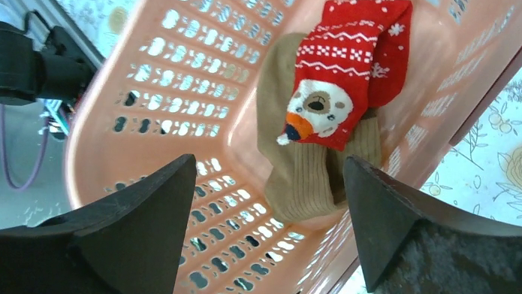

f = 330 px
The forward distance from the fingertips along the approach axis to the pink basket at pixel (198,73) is 131 millimetres.
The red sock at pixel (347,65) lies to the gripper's right.
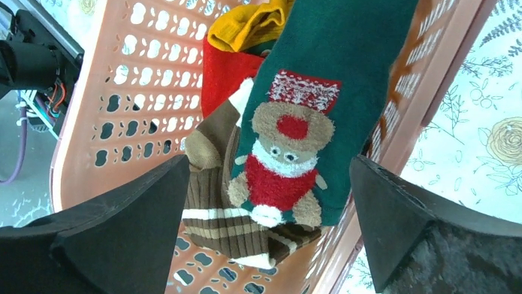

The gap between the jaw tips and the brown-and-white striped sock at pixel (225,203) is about 90 millimetres.
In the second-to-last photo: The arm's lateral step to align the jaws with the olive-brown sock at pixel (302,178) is 29 millimetres to the right.
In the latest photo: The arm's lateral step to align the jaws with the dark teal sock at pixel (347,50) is 47 millimetres to the right.
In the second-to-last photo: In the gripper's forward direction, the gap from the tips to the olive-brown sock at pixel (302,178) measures 65 millimetres.
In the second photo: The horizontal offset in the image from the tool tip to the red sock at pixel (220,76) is 42 millimetres to the left.
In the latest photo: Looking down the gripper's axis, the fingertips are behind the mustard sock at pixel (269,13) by 143 millimetres.
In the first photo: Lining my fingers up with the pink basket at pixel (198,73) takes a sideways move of 62 millimetres to the left.
